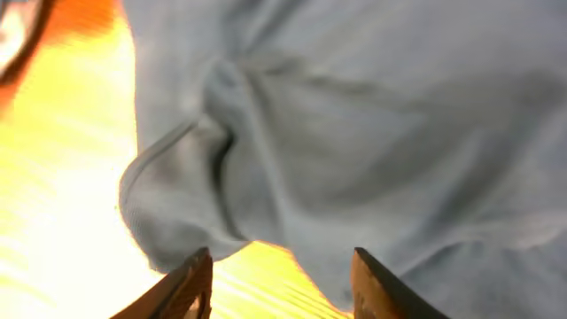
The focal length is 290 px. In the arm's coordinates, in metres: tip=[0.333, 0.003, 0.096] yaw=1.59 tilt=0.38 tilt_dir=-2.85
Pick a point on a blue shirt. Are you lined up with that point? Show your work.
Blue shirt: pixel (355, 133)
Where the gripper would land: (298, 197)
Gap right in the image ~ 0.037 m
Gap up in the image ~ 0.043 m
Image right, in the arm's axes = (cos(yaw), sin(yaw)) = (cos(1.59), sin(1.59)) = (-0.019, 1.000)
Image up, in the arm's axes = (-sin(yaw), cos(yaw)) = (-1.000, -0.019)
Move = gap right * image right + gap up * image up = 0.037 * (-0.019, 1.000) + 0.043 * (-1.000, -0.019) = (-0.044, 0.036) m
Target = tip + move = (0.333, 0.003) + (-0.044, 0.036) = (0.289, 0.039) m
Length of the move = sqrt((-0.044)**2 + 0.036**2) = 0.057 m
Lined up (within 0.02 m)? 0.057 >= 0.02, so no
